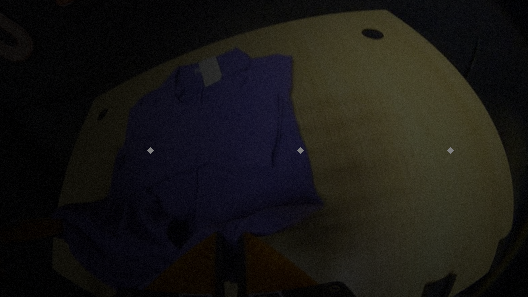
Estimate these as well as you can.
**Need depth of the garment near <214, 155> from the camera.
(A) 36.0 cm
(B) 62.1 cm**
A

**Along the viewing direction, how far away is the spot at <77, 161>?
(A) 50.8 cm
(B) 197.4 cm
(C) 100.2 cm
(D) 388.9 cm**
A

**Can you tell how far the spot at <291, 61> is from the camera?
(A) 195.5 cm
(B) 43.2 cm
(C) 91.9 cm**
B

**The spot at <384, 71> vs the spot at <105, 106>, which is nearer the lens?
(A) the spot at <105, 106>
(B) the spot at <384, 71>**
B

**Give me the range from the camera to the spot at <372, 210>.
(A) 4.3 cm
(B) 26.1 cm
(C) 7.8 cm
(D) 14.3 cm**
B

